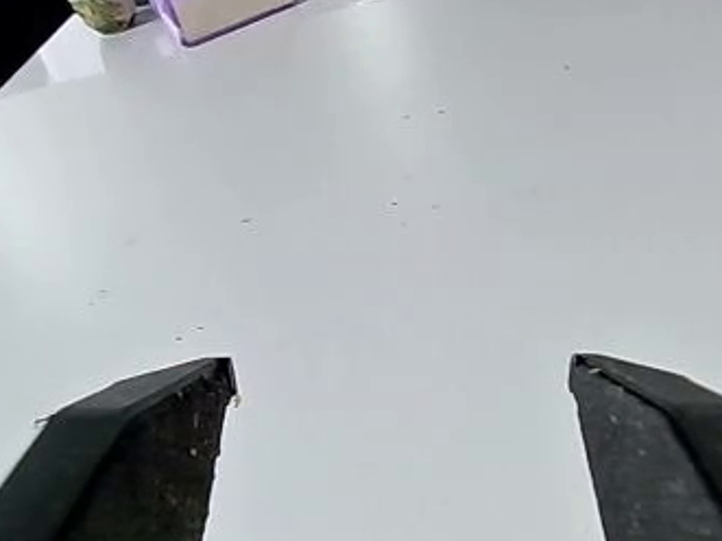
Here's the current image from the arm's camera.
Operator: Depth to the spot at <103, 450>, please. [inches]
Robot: 2.6
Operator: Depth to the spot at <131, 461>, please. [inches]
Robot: 2.7
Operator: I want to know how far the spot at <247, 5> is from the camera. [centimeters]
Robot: 57.7
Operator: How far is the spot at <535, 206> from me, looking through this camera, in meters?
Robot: 0.283
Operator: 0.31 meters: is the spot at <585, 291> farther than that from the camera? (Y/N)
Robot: N
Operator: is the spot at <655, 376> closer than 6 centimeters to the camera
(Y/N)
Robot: N
